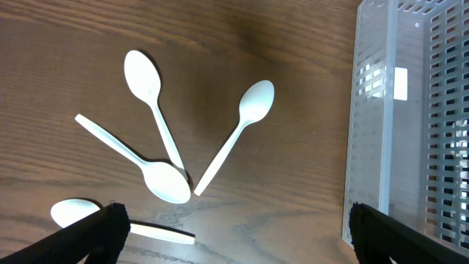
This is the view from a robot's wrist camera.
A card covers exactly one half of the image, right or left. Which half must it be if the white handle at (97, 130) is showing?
Right.
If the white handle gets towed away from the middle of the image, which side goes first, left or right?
Left.
